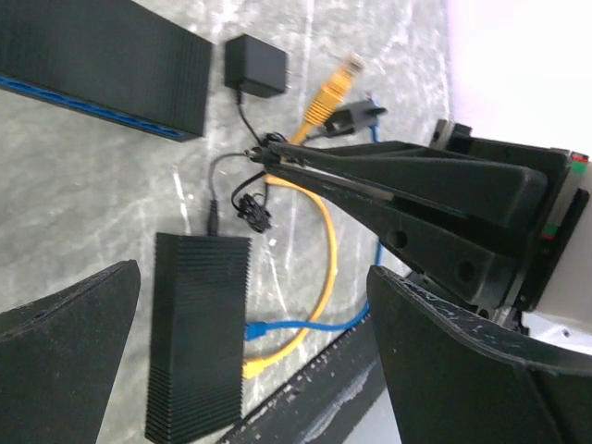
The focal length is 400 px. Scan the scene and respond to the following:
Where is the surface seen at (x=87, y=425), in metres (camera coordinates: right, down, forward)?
(-0.057, 0.056, 0.105)

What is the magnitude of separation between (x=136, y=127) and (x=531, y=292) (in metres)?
0.230

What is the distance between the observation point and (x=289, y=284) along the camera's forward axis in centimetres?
38.0

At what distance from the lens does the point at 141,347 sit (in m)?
0.260

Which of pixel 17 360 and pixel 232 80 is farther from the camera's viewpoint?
pixel 232 80

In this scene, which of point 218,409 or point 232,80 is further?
point 232,80

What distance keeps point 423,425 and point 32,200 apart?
214mm

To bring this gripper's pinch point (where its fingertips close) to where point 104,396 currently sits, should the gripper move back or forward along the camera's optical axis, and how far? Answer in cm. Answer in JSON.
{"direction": "back", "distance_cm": 3.2}

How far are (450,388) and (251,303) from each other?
0.268 m

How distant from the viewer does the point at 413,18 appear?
1.920ft

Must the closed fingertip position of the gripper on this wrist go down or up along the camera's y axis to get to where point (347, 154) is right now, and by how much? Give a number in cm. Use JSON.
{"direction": "up", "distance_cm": 5.5}

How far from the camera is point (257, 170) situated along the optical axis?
0.342 metres

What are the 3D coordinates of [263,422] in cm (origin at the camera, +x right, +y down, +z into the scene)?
(-3.0, 17.9, 35.4)

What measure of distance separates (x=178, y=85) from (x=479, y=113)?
65.9 cm

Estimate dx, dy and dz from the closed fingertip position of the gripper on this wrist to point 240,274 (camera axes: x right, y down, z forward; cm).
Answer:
(-2.4, 2.0, 14.3)

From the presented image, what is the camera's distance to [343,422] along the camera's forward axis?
0.451 meters

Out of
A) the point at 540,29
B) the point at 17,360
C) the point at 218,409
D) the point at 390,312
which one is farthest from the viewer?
the point at 540,29

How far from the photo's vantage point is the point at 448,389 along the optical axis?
85 millimetres

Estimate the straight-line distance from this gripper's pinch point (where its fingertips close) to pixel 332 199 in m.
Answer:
0.063

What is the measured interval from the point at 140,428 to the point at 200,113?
0.216 m

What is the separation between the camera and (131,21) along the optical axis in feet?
0.727

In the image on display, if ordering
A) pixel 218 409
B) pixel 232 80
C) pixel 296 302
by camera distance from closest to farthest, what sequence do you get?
pixel 218 409 < pixel 232 80 < pixel 296 302

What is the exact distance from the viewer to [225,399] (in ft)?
0.929

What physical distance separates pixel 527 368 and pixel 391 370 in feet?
0.214

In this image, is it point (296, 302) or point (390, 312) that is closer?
point (390, 312)

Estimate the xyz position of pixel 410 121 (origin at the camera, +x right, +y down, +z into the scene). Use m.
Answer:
(0.162, -0.143, 0.583)

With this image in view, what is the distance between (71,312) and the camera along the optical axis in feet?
0.312
